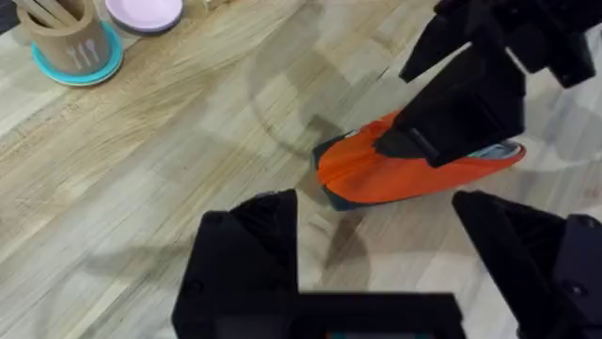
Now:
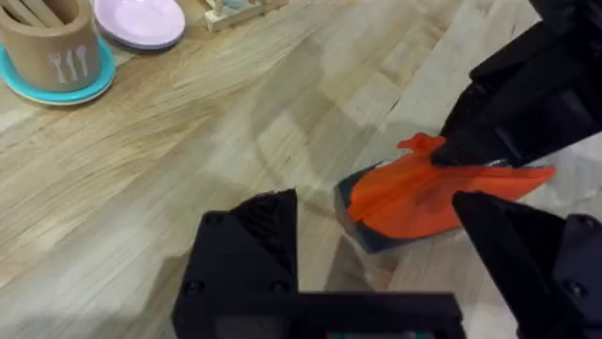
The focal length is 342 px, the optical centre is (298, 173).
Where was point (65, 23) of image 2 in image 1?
[77, 20]
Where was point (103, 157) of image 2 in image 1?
[116, 127]
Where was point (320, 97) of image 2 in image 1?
[306, 67]
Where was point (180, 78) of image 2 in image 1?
[178, 56]
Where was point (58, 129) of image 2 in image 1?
[82, 105]
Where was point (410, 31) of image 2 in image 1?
out of view
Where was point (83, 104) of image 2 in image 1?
[99, 84]
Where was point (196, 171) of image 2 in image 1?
[189, 138]
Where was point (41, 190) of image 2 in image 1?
[71, 153]
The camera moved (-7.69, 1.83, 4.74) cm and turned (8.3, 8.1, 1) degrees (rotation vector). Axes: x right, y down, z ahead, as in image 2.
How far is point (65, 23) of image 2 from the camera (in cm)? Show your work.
Match in image 1: (77, 20)
Lens distortion: small
Without the rotation = (77, 20) rotated by (-8.3, -8.1, -1) degrees = (14, 68)
Disparity in x = 14 − 65 = -51 px
Pixels from centre = 14 − 298 = -284 px
Depth = (focal length × move right − pixels from centre × move ahead) / disparity = (342 × (-7.69) − (-284) × 4.74) / (-51) = (-2629.98 − (-1346.16)) / (-51) = -1283.82 / (-51) = 25.2 cm
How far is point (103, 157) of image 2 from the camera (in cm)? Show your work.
Match in image 1: (116, 127)
Lens distortion: small
Without the rotation = (116, 127) rotated by (-8.3, -8.1, -1) degrees = (50, 179)
Disparity in x = 50 − 103 = -53 px
Pixels from centre = 50 − 298 = -248 px
Depth = (focal length × move right − pixels from centre × move ahead) / disparity = (342 × (-7.69) − (-248) × 4.74) / (-53) = (-2629.98 − (-1175.52)) / (-53) = -1454.46 / (-53) = 27.4 cm
